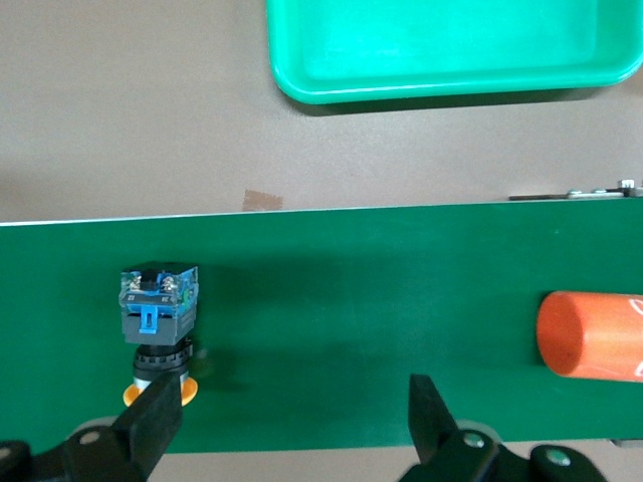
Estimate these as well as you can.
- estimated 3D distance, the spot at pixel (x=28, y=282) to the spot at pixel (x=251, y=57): 20.8 centimetres.
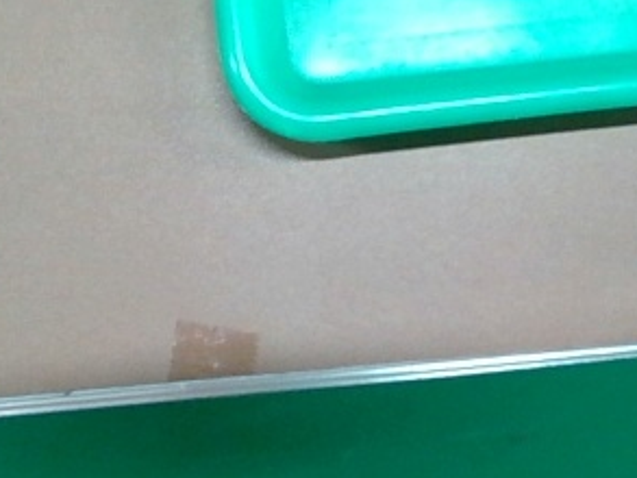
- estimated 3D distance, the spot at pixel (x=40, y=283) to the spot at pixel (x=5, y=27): 8.8 centimetres.
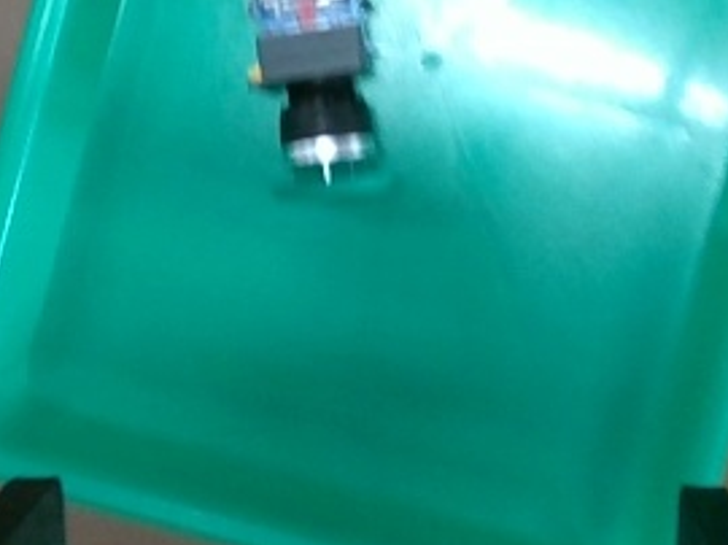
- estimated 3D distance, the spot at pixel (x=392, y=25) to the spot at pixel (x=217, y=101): 6.4 centimetres.
